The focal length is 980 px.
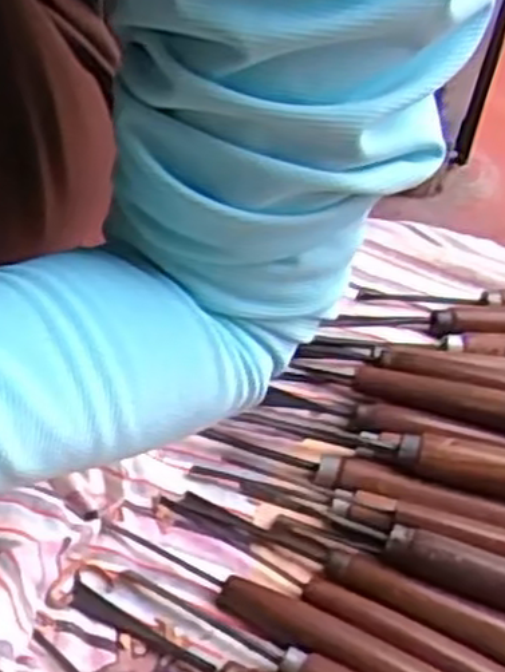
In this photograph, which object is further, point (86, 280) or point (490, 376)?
point (490, 376)

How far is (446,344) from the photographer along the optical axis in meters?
0.577

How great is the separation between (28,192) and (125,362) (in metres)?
0.095

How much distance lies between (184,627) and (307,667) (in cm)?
5.5

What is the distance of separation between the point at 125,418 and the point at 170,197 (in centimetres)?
6.1

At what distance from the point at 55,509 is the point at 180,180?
0.646ft

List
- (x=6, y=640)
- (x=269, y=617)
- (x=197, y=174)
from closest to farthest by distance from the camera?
(x=197, y=174), (x=6, y=640), (x=269, y=617)

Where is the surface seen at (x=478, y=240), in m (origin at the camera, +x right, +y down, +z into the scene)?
(0.157, -0.067, 0.699)

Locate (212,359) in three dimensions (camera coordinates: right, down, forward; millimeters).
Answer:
(-12, 7, 280)

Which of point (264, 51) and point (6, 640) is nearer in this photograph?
point (264, 51)

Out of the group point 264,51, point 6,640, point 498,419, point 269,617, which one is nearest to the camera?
point 264,51

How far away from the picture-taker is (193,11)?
22.9 centimetres

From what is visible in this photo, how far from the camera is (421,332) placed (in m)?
0.597

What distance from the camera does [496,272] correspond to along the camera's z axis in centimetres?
65.6

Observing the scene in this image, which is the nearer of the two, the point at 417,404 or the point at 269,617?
the point at 269,617

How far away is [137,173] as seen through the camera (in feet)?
0.865

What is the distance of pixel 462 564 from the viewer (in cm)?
42.6

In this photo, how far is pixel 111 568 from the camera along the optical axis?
43.0cm

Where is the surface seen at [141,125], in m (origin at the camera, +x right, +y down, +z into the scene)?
(-0.029, -0.056, 0.256)

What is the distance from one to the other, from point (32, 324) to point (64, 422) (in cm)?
2.7

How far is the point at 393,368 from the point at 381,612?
0.150m

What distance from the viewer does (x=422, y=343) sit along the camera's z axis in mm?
589

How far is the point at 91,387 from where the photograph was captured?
0.253 meters
